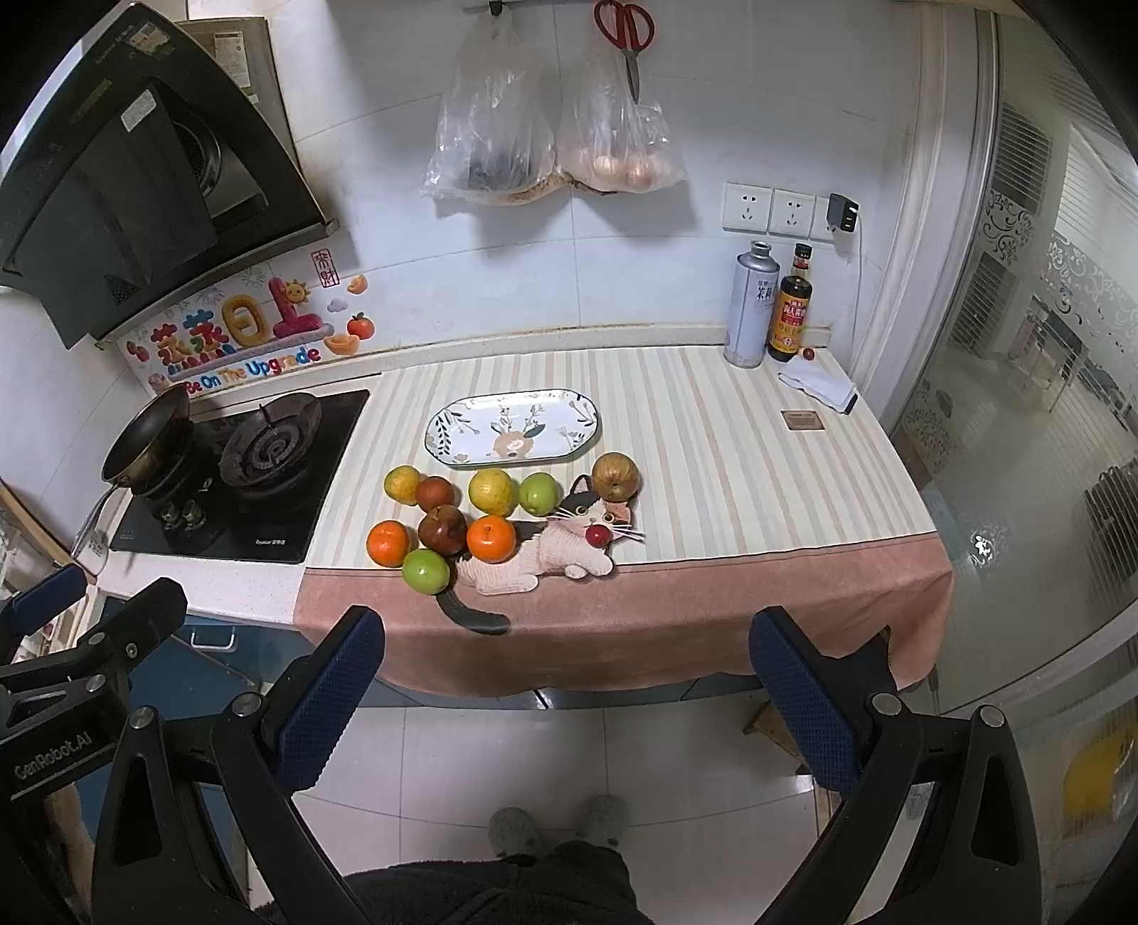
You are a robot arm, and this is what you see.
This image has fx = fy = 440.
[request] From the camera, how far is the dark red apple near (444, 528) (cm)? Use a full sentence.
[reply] The z-distance from the camera to the dark red apple near (444, 528) is 54.3 centimeters.
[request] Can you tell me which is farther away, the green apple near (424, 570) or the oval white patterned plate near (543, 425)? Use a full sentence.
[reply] Comparing how far the green apple near (424, 570) and the oval white patterned plate near (543, 425) are from the camera, the farther is the oval white patterned plate.
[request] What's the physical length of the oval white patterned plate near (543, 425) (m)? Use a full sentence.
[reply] The longest measurement of the oval white patterned plate near (543, 425) is around 0.285 meters.
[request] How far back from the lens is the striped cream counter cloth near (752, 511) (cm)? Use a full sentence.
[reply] From where the picture was taken, the striped cream counter cloth near (752, 511) is about 58.7 centimeters away.
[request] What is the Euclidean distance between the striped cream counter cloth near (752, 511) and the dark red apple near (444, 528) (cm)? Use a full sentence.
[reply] As the crow flies, the striped cream counter cloth near (752, 511) to the dark red apple near (444, 528) is 42.3 centimeters.
